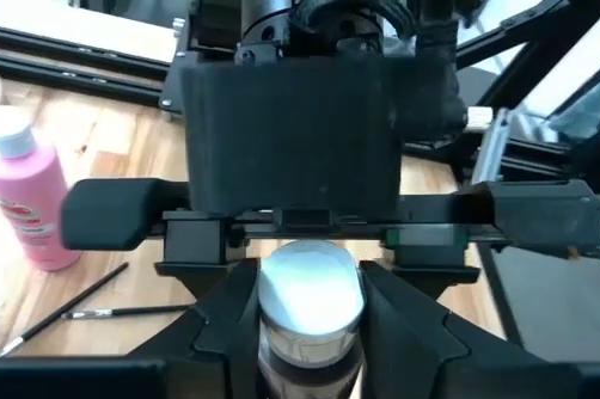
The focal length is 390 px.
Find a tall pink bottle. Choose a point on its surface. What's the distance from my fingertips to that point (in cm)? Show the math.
Where the fingertips would meet: at (309, 285), depth ≈ 11.0 cm
Tall pink bottle: at (14, 159), depth ≈ 25.3 cm
Forward = object depth - fingertip depth = 25.3 - 11.0 = 14.3 cm
Right of the fingertips ≈ -18.1 cm
Down from the fingertips ≈ -5.8 cm
Straight-line distance = √(forward² + right² + down²) = √(14.3² + (-18.1)² + (-5.8)²) = 23.8 cm
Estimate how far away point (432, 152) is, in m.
0.57
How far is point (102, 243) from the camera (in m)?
0.14
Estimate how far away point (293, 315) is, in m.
0.09
